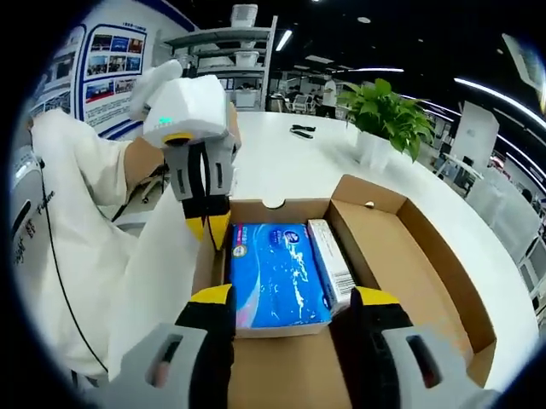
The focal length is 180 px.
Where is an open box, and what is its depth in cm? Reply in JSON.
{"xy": [435, 264], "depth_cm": 19.1}
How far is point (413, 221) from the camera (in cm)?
24.7
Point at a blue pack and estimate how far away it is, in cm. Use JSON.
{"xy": [277, 273], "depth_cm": 17.1}
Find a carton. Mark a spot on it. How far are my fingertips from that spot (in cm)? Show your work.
Where the fingertips would meet: pixel (301, 280), depth ≈ 12.8 cm
Carton: pixel (333, 264), depth ≈ 17.8 cm
Forward = object depth - fingertip depth = 17.8 - 12.8 = 5.0 cm
Right of the fingertips ≈ 3.8 cm
Down from the fingertips ≈ 0.5 cm
Straight-line distance = √(forward² + right² + down²) = √(5.0² + 3.8² + 0.5²) = 6.3 cm
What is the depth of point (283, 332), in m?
0.14
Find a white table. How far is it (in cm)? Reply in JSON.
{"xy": [290, 170], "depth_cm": 49.4}
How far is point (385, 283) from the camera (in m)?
0.14
